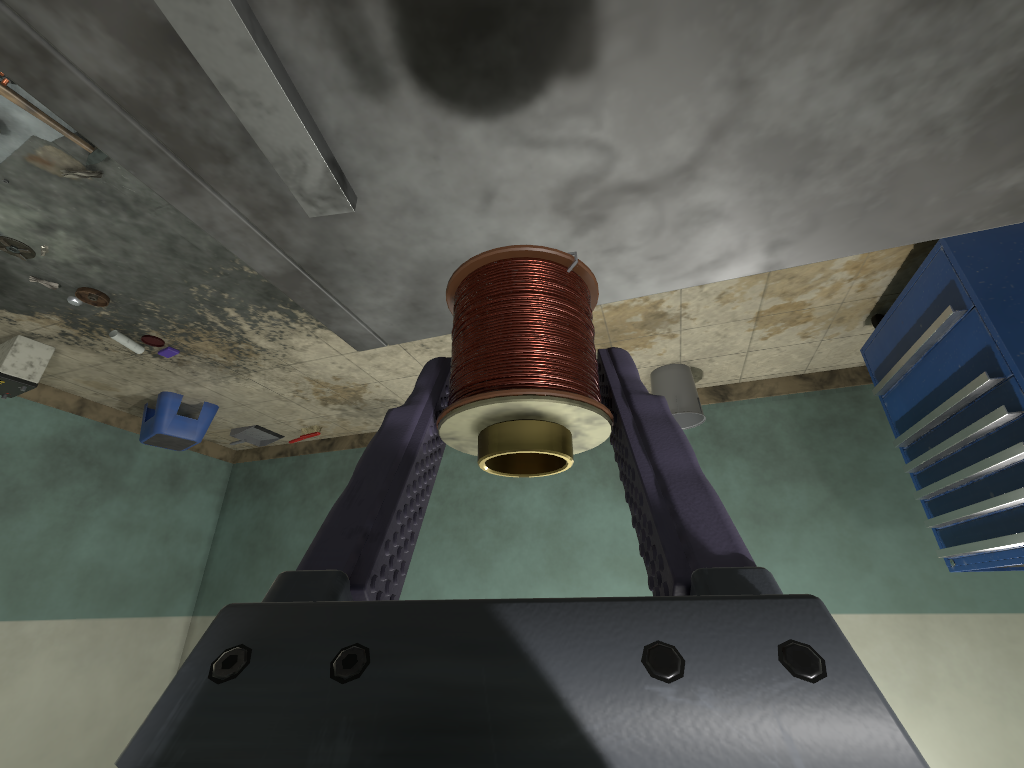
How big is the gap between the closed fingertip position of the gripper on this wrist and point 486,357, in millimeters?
49

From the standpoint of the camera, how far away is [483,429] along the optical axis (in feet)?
0.408

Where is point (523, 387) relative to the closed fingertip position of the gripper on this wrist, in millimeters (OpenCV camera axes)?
(-3, 5, -55)

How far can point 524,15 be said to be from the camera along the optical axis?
13.0 centimetres

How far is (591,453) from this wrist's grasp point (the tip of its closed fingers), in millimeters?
2409

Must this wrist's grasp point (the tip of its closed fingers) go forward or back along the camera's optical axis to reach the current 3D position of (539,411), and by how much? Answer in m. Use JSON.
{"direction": "back", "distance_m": 0.054}

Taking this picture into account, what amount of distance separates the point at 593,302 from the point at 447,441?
6.7cm

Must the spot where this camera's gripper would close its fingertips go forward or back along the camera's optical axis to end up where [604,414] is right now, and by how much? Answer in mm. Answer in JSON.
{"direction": "back", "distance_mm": 50}

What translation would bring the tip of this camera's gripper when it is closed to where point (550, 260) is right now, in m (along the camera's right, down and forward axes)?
(0.006, -0.032, -0.035)

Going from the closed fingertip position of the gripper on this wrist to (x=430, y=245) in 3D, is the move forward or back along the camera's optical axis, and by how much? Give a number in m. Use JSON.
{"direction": "forward", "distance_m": 0.044}

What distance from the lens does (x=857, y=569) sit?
1926mm

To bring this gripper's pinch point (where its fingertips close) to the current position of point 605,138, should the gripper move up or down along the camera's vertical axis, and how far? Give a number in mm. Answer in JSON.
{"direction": "up", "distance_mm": 85}

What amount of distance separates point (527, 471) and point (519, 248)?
66mm

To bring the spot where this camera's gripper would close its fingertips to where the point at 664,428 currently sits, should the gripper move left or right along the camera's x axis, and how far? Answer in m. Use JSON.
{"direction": "right", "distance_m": 0.032}

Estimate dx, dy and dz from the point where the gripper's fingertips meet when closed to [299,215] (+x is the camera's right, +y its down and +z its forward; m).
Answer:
(-0.098, -0.069, 0.027)

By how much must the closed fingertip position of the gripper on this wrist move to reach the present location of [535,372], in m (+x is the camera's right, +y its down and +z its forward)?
(0.000, 0.001, -0.054)

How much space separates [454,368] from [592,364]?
39 millimetres

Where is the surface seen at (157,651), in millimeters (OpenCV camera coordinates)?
(-2098, 1583, 2671)

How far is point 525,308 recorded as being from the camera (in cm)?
12.3

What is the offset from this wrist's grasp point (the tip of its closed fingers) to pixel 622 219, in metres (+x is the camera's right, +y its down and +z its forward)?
(0.043, -0.069, 0.031)
